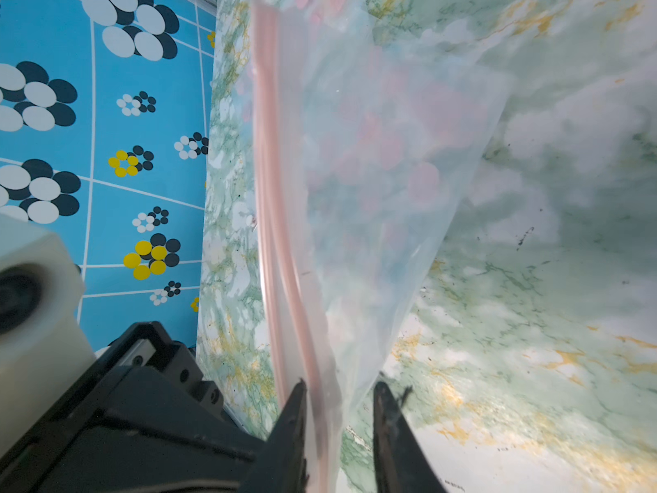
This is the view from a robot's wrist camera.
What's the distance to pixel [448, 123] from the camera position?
19.7 centimetres

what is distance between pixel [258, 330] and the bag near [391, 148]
26.8 centimetres

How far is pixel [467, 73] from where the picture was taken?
18.8 centimetres

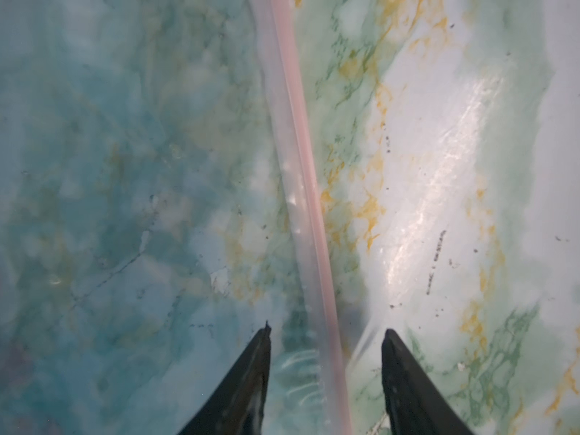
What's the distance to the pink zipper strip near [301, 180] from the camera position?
10.0 centimetres

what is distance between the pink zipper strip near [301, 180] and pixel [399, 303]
6.8 centimetres

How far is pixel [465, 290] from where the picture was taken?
10.1 centimetres

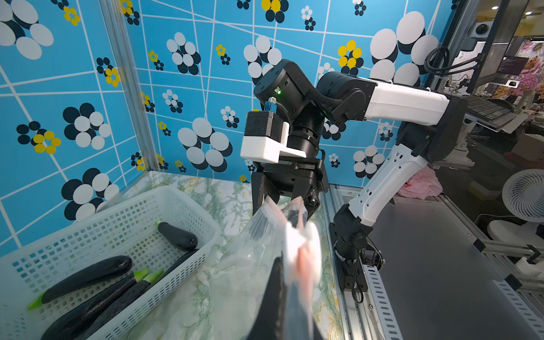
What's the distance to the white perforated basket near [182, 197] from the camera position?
53.6 centimetres

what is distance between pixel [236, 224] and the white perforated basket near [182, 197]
18.2 centimetres

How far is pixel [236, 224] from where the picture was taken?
61.4 centimetres

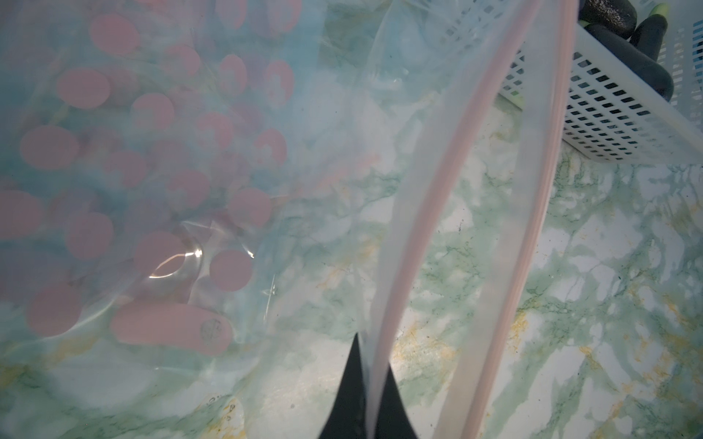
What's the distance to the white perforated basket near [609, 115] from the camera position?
24.0 centimetres

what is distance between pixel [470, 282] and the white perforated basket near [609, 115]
20.4 centimetres

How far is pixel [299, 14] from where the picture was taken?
22.2 centimetres

